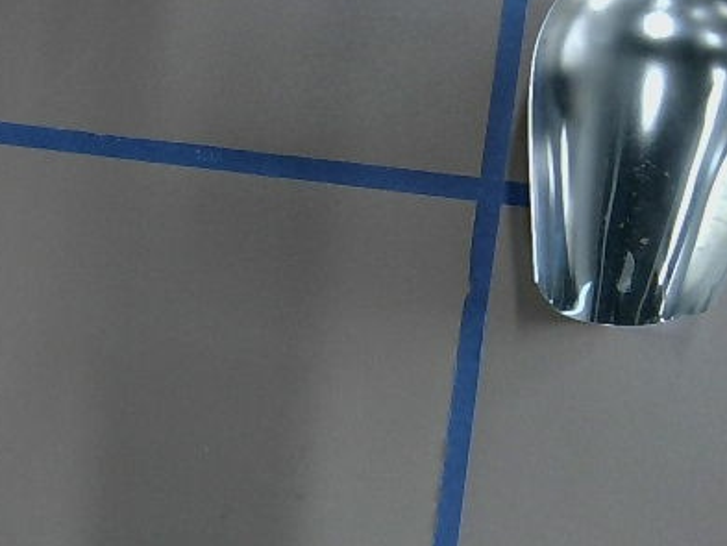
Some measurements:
Input: Where in the image can you see the metal scoop?
Output: <663, 126>
Input: Need depth of the spot at <714, 533> from the camera. Answer in millimeters. Leave out the unit.
Output: 365
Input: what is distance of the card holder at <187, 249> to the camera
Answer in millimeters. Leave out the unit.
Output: Card holder not visible
Input: depth of the spot at <271, 354>
Answer in millimeters. Leave out the unit.
Output: 366
